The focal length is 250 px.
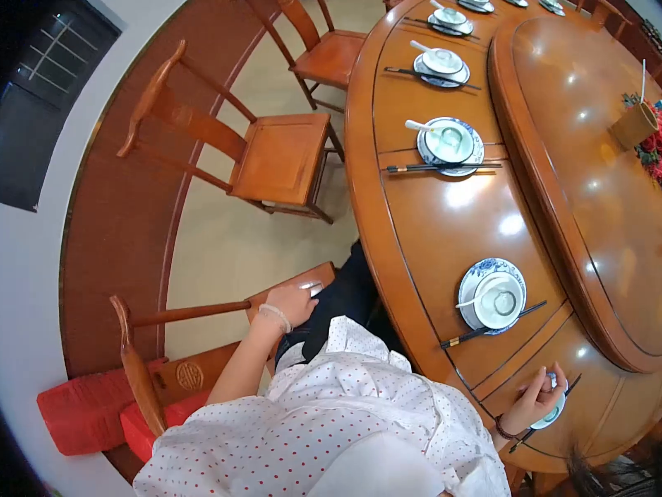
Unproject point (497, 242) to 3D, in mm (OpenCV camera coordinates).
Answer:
(640, -27, 831)

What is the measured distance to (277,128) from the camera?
3.517ft

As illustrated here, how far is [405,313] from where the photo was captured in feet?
1.606

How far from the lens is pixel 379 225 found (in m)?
0.527

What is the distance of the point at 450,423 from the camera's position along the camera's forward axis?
0.607 feet

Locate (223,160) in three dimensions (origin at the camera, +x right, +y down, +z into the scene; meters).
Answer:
(-0.721, -0.576, 1.498)

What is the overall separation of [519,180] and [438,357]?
0.452 meters

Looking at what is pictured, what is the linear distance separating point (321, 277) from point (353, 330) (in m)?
0.445

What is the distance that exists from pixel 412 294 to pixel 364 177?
10.80 inches

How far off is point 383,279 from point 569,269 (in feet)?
1.416

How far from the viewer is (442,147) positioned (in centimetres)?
50.4

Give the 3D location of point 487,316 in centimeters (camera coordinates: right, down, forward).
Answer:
(30.7, 13.6, 42.2)

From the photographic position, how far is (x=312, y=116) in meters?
1.049

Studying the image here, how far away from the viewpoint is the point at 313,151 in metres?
0.995

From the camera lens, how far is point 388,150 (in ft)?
1.841

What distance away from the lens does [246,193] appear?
3.479 feet

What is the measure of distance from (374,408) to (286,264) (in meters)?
1.209
